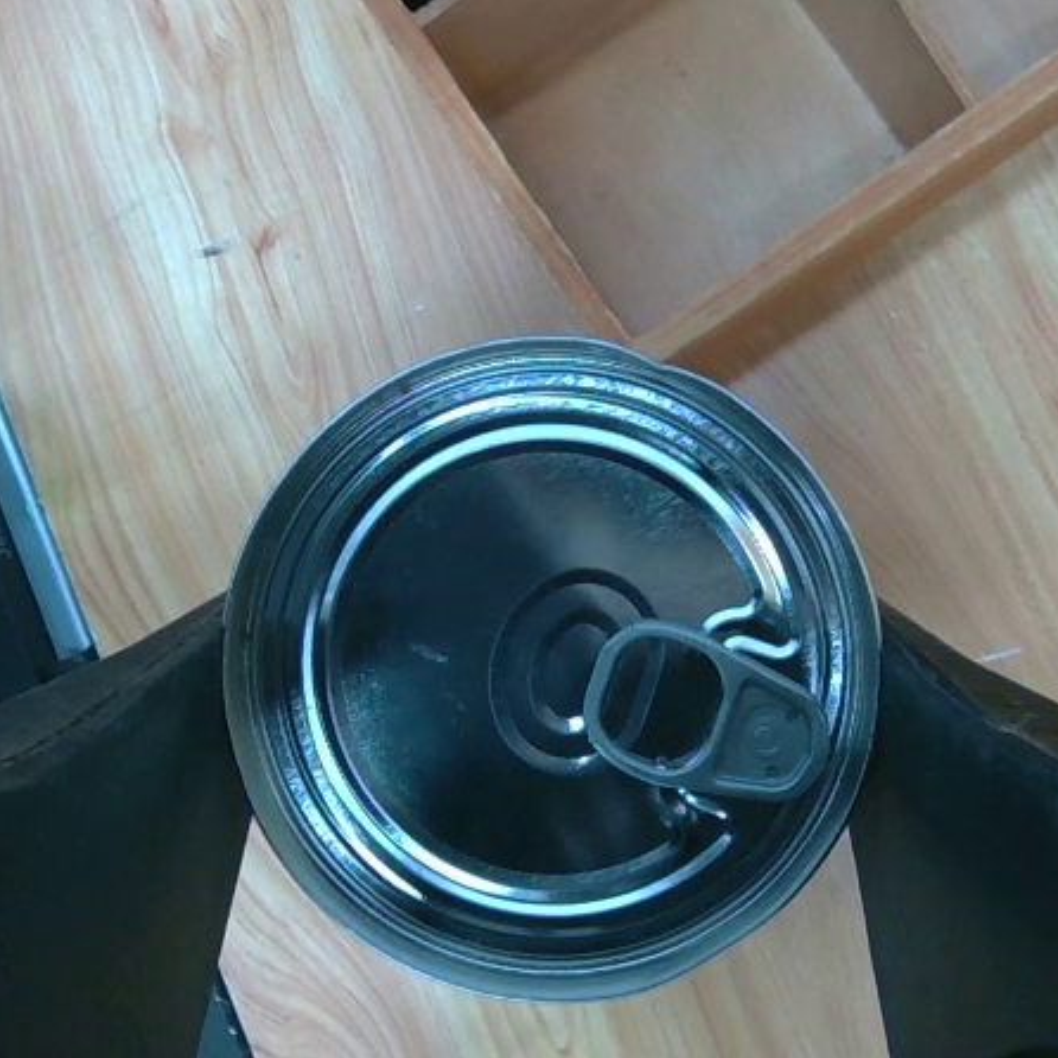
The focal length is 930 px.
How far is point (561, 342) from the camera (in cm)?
11.6
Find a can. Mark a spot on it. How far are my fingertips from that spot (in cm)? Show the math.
Where the fingertips would meet: pixel (555, 606), depth ≈ 14.9 cm
Can: pixel (551, 634), depth ≈ 11.4 cm
Ahead = object depth - fingertip depth = 11.4 - 14.9 = -3.5 cm
Right of the fingertips ≈ 0.1 cm
Down from the fingertips ≈ -0.1 cm
Total distance = √(ahead² + right² + down²) = √((-3.5)² + 0.1² + (-0.1)²) = 3.5 cm
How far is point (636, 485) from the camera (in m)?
0.115
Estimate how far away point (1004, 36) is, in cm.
21.7
